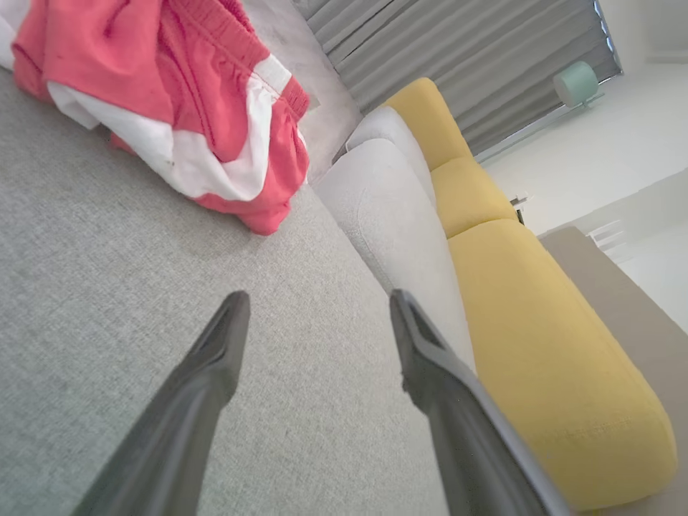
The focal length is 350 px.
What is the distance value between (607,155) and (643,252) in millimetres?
747

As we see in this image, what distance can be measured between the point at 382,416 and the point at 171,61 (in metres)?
0.27

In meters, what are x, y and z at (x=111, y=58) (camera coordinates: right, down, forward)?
(-0.092, -0.080, 0.133)

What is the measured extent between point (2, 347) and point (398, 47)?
3755mm

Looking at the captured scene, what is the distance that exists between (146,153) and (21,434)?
0.12 metres

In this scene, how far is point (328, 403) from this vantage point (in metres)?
0.23

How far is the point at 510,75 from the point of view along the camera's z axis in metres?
3.28

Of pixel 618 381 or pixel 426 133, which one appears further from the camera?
pixel 426 133

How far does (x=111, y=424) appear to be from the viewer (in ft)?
0.39

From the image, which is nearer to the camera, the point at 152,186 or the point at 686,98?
the point at 152,186

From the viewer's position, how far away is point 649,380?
3.394ft

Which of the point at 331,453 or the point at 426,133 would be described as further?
the point at 426,133

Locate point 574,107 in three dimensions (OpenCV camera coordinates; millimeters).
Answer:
(1888, -1231, 2997)

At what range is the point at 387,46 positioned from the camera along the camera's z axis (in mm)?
3271

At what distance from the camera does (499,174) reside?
285.7 centimetres

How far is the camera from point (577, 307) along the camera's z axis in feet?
3.38

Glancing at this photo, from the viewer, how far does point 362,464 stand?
0.743 ft

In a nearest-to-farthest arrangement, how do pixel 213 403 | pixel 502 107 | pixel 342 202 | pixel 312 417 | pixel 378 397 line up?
pixel 213 403, pixel 312 417, pixel 378 397, pixel 342 202, pixel 502 107

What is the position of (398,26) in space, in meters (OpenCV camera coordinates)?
(0.479, -2.054, 3.195)

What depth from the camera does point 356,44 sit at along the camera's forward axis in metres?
3.28

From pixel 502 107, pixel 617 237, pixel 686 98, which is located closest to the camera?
pixel 617 237

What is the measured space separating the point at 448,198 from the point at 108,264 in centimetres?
214.5

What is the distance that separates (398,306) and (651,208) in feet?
7.24
